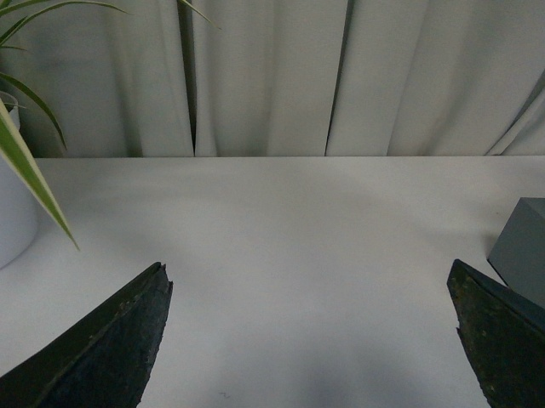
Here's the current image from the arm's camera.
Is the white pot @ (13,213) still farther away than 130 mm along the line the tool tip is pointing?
yes
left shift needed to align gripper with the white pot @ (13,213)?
yes
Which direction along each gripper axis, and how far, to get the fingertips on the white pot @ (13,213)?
left: 257 mm, down: 98 mm, forward: 197 mm
